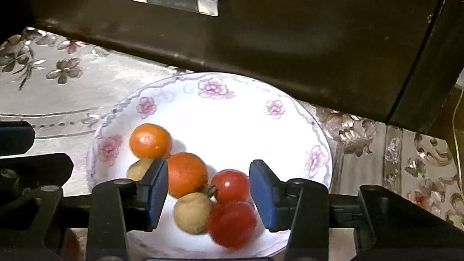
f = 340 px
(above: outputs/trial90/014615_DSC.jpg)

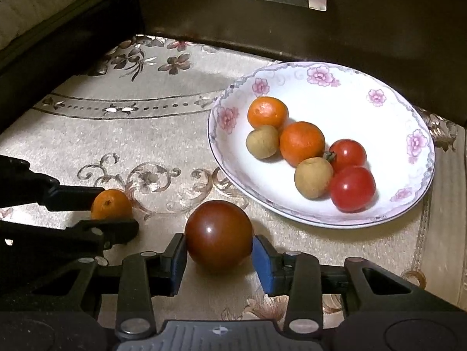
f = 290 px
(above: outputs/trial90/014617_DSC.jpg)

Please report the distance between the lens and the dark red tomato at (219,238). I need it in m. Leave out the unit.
0.133
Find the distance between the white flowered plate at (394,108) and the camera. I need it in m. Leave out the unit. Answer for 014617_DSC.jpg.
0.222
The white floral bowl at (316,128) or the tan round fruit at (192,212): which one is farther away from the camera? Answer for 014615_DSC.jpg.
white floral bowl
